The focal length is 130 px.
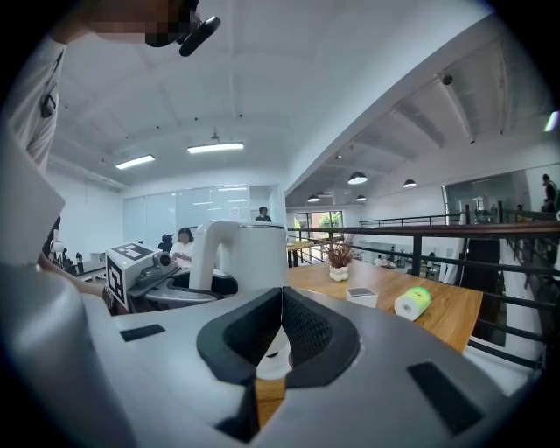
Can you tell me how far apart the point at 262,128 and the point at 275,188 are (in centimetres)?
173.8

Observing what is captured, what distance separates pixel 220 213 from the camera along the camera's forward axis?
353.7cm

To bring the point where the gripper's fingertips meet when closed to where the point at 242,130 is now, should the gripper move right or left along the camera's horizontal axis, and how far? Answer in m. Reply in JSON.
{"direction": "left", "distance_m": 0.933}

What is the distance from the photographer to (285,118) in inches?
108.93

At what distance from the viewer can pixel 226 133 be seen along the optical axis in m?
2.839

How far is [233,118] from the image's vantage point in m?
2.556

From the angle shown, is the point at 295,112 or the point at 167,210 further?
the point at 167,210

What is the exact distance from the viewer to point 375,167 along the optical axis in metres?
4.789

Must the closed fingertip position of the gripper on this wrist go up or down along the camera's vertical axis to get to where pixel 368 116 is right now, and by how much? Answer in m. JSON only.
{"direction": "up", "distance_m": 1.152}

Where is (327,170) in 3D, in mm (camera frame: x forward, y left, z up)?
(5251, -2020, 2247)

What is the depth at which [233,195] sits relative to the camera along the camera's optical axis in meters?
3.631

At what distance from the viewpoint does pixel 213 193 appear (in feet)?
11.491

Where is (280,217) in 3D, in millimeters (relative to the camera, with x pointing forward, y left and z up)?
(3858, -3, 156)

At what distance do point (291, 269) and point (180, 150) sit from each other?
14.393ft

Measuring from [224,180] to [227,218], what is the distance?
110.7 centimetres

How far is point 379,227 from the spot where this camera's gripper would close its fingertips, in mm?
1383

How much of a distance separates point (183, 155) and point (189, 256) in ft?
11.061

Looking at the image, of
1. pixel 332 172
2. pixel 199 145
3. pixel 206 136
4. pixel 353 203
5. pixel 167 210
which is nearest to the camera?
pixel 199 145

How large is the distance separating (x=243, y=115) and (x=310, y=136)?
1737 millimetres

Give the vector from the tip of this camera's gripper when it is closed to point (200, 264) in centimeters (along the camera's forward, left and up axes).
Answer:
(4.9, 9.8, -0.2)

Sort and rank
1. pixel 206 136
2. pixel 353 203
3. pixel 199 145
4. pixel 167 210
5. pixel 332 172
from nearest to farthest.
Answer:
pixel 199 145
pixel 206 136
pixel 167 210
pixel 332 172
pixel 353 203

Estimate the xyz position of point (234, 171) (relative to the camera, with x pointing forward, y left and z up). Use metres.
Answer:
(3.638, 1.363, 1.526)

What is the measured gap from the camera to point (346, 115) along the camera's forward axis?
1.187m

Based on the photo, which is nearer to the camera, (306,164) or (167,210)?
(306,164)

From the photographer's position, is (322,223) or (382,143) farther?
(322,223)

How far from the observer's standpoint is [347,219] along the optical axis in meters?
6.831

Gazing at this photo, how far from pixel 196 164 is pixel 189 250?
9.356ft
